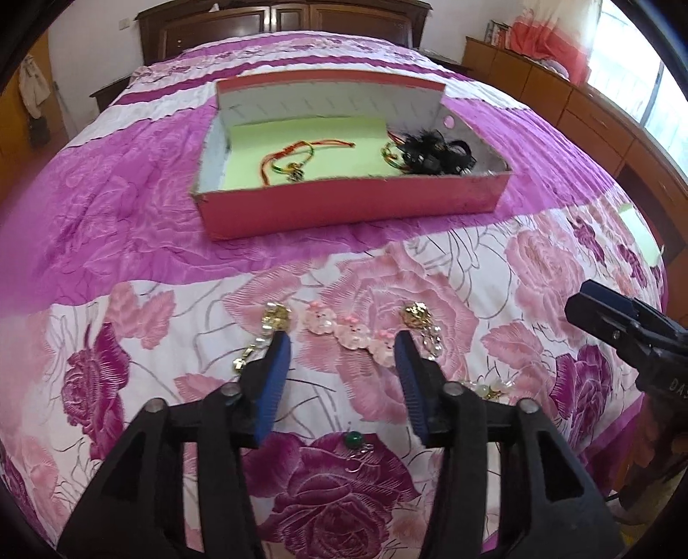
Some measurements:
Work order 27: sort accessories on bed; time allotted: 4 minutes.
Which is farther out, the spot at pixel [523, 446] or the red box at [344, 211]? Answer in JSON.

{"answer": "red box at [344, 211]"}

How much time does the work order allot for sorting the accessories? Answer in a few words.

4 minutes

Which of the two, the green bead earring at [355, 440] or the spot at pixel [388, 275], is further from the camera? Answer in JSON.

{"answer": "spot at pixel [388, 275]"}

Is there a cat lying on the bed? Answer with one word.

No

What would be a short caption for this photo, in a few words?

Jewelry on a floral bedspread

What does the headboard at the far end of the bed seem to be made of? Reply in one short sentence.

It seems to be made of dark wood.

